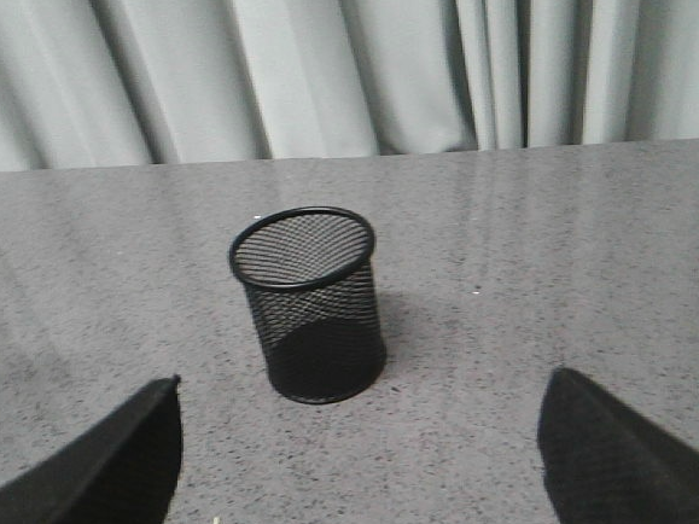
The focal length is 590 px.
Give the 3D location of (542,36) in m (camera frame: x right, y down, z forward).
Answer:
(0.204, -0.237, 0.620)

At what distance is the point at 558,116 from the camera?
0.67 metres

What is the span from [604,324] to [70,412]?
363 mm

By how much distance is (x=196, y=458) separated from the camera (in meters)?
0.35

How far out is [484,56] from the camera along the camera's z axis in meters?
0.63

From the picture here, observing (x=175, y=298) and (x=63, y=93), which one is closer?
(x=175, y=298)

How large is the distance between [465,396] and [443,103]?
41.3 centimetres

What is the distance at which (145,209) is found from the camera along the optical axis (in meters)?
0.64

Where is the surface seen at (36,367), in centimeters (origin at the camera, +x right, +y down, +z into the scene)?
(-22.8, 7.7, 44.3)

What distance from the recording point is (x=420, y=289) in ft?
1.52

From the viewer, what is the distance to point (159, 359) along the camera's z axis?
17.07 inches

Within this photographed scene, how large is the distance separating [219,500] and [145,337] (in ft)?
0.56

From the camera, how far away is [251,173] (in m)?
0.68

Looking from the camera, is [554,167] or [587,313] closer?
[587,313]

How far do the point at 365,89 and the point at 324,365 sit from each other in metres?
0.40

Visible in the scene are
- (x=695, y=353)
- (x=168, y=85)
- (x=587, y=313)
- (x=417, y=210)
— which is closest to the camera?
(x=695, y=353)

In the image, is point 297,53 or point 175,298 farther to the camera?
point 297,53

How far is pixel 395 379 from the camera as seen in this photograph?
1.269 ft

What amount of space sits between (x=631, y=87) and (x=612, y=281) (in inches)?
12.18

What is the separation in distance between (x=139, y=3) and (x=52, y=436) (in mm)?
448

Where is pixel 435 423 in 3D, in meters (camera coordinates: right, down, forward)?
(0.051, 0.096, 0.352)

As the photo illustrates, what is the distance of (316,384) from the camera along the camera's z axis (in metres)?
0.38

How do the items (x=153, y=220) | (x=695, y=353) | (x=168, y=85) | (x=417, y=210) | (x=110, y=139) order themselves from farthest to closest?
(x=110, y=139)
(x=168, y=85)
(x=153, y=220)
(x=417, y=210)
(x=695, y=353)
